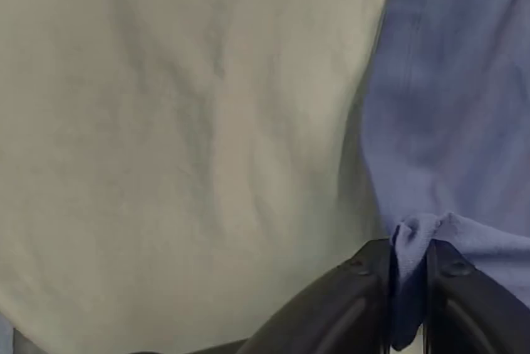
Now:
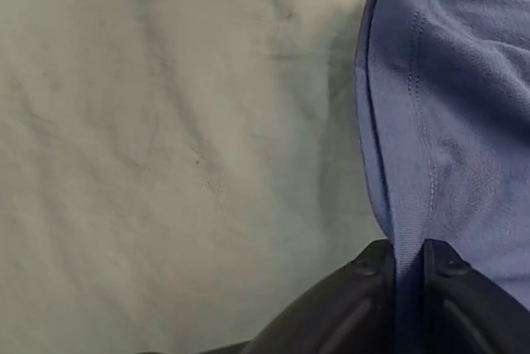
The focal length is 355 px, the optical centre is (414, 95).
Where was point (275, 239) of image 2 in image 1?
[321, 10]
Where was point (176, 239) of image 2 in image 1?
[244, 18]
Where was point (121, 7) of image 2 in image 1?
out of view
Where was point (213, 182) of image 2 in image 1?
out of view
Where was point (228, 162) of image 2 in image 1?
out of view
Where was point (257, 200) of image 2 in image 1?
out of view
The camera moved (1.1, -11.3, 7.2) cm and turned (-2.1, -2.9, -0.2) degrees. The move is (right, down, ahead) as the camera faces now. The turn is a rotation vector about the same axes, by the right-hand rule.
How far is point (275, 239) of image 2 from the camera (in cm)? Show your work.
In image 1: (321, 10)
Lens distortion: too large to triangulate
Depth by eye ≈ 12.6 cm
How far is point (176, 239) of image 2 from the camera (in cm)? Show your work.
In image 1: (244, 18)
Lens distortion: too large to triangulate
Depth by eye ≈ 12.1 cm
